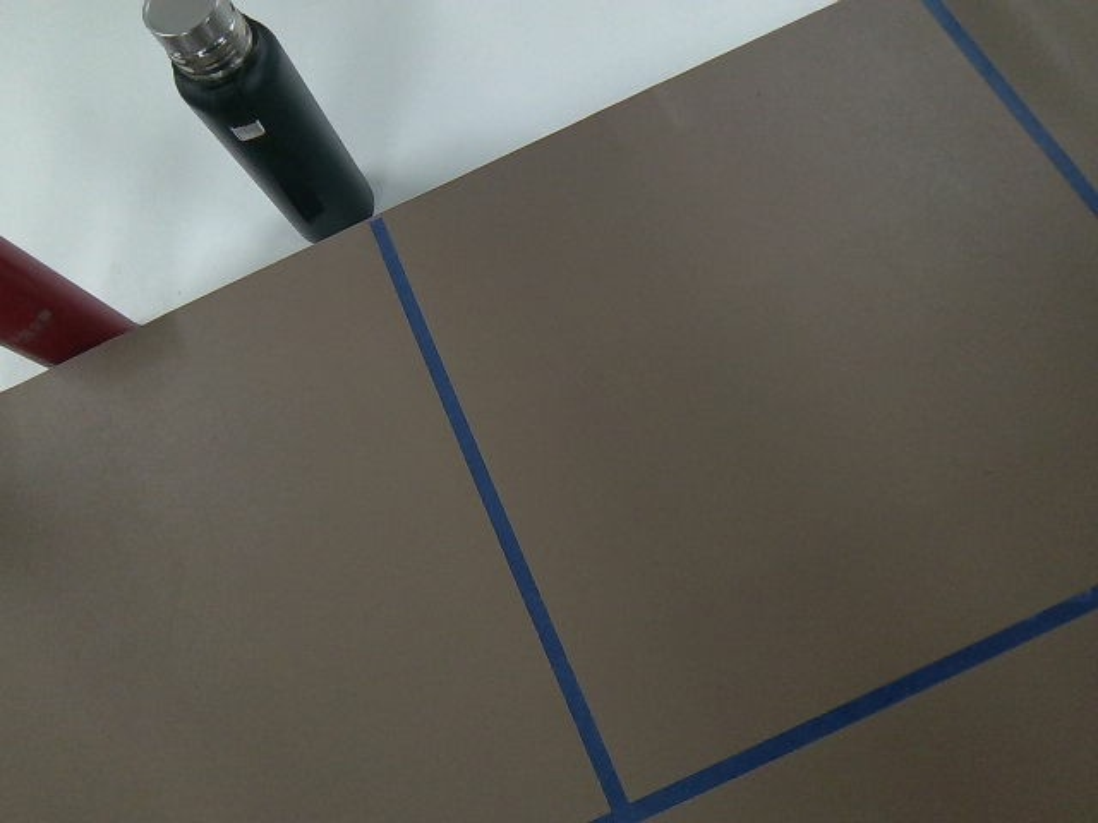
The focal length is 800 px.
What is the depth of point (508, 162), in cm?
53.9
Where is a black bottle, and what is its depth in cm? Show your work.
Location: (237, 78)
Opposite edges: (216, 135), (302, 80)
Size in the image = sqrt((302 - 216)^2 + (135 - 80)^2) = 102 px
Actual size: about 6.5 cm
Distance from the camera = focal length * actual size / size in the image = 800 * 6.5 / 102 = 51.0 cm
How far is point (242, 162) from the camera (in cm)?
54.2
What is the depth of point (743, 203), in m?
0.51
